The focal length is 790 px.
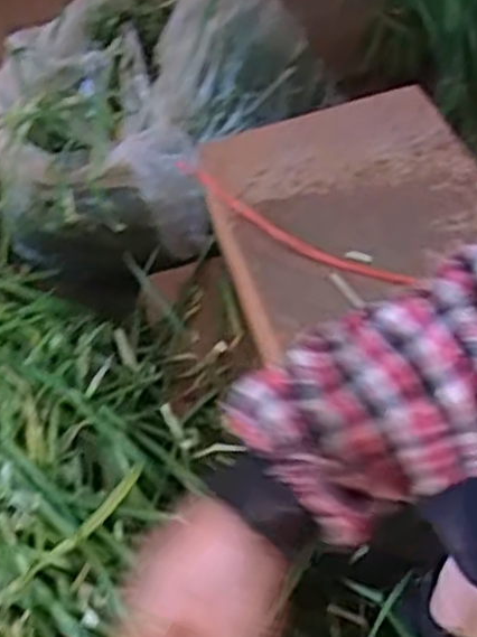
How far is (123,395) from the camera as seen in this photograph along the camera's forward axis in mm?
784

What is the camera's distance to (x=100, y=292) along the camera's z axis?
108.7 cm

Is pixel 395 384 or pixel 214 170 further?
pixel 214 170

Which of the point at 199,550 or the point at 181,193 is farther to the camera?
the point at 181,193

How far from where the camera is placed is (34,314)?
2.826ft

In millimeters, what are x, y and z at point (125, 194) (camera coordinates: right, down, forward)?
(-129, -142, 903)

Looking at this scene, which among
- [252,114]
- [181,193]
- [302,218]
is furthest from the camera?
[252,114]

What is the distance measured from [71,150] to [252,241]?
0.936ft

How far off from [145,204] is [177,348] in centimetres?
18.3

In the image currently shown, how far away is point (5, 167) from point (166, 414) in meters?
0.40

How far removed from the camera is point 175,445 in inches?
29.83

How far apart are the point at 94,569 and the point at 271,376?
0.39 m

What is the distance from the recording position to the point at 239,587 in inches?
13.56

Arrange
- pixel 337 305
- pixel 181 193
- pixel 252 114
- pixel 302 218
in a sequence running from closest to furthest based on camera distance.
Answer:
pixel 337 305 < pixel 302 218 < pixel 181 193 < pixel 252 114

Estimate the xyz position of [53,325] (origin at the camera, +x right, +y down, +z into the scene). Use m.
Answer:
(-0.202, 0.007, 0.860)

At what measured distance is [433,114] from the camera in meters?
0.83

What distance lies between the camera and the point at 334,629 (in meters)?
0.73

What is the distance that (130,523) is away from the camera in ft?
2.29

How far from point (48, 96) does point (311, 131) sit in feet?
1.09

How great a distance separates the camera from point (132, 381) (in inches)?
30.66

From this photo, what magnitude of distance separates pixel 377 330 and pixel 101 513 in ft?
1.33

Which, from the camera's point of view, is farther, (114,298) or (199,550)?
(114,298)

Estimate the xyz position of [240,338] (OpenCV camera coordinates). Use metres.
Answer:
(0.002, 0.022, 0.845)
